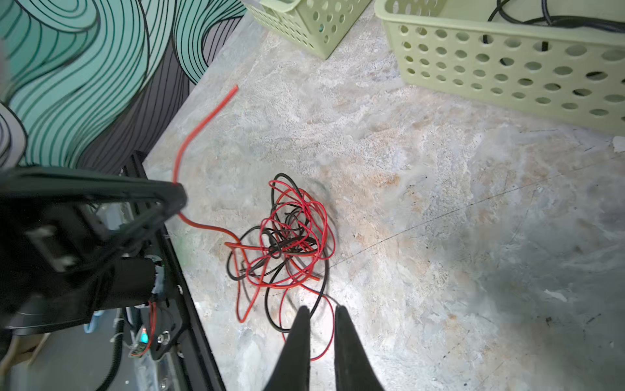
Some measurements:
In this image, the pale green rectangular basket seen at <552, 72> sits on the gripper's right.
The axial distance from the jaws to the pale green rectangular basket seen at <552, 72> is 98 mm.
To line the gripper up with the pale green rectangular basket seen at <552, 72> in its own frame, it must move 90 mm up.
